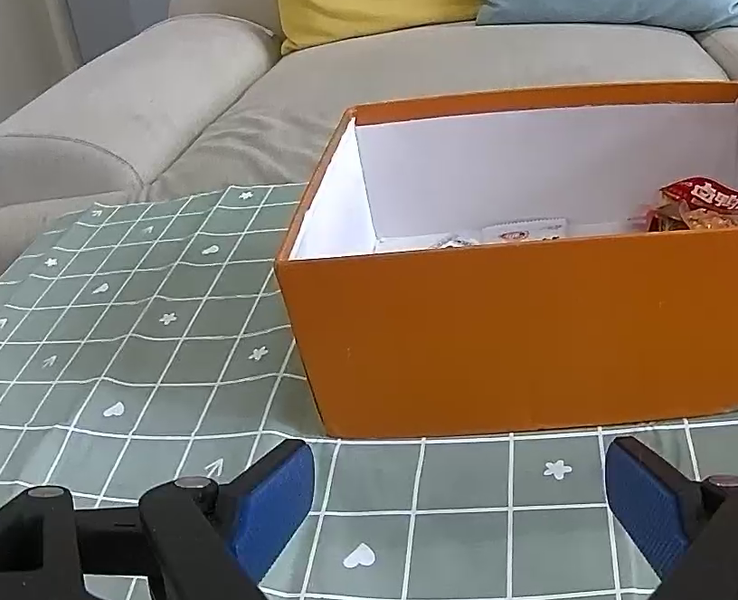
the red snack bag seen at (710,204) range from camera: 37 cm
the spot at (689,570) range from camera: 7 cm
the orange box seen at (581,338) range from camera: 30 cm
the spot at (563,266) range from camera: 28 cm
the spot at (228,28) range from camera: 115 cm
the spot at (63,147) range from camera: 80 cm
